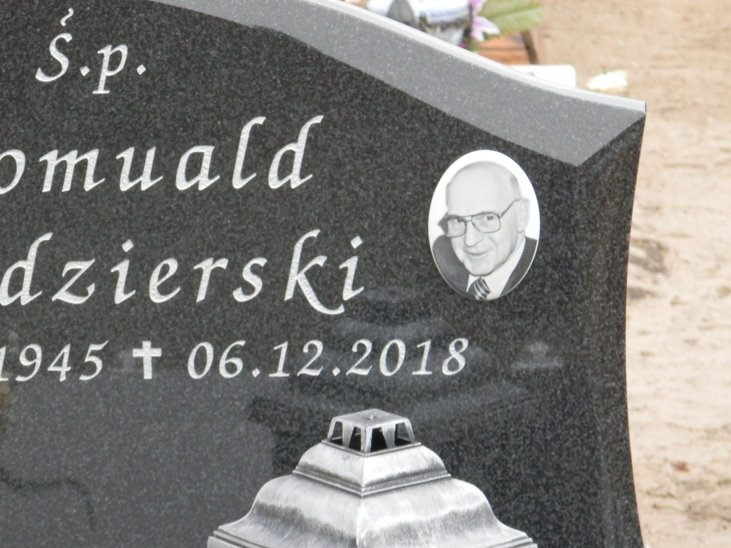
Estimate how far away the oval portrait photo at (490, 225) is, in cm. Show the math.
Edge pixels: (483, 149), (483, 301)
Actual size ≈ 12.0 cm
Size in the image = 301 − 149 = 152 px
Focal length ≈ 4160 px
Distance = focal length × actual size ÷ size in the image = 4160 × 12.0 ÷ 152 = 328.4 cm
